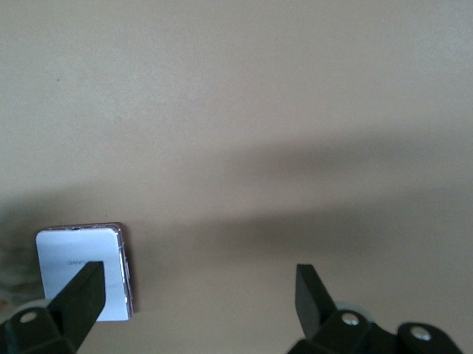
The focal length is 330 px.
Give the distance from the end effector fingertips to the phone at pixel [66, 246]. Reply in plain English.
The phone at pixel [66, 246] is 0.167 m away.
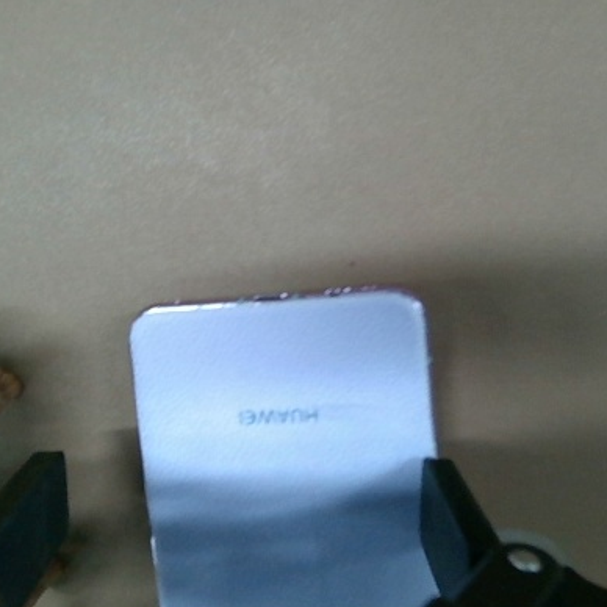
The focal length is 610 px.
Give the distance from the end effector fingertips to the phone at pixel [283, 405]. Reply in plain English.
The phone at pixel [283, 405] is 0.029 m away.
